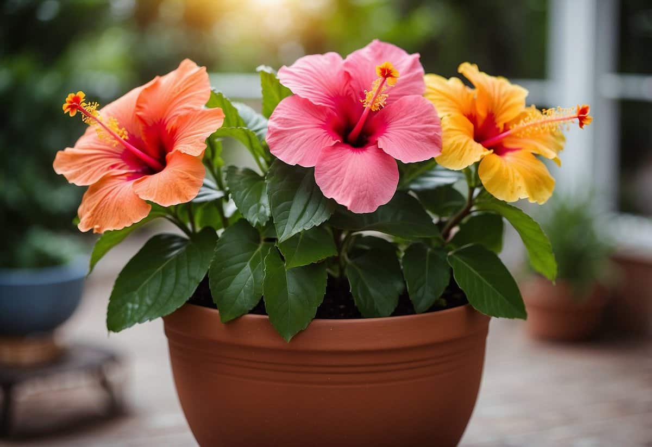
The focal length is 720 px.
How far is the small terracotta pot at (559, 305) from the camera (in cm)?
245.7
